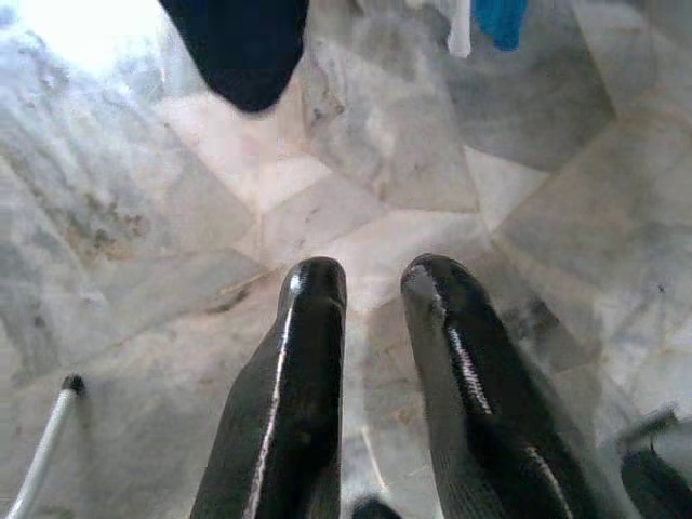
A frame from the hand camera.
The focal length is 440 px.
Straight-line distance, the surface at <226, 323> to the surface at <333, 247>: 24.7 cm.
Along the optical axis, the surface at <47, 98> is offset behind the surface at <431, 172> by 13.5 cm.
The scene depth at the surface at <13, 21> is 111.7 cm.
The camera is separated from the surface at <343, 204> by 86.7 cm.
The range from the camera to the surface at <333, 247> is 83.9 cm.
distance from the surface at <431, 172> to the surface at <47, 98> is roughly 91.4 cm
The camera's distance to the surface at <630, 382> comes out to 74.8 cm.
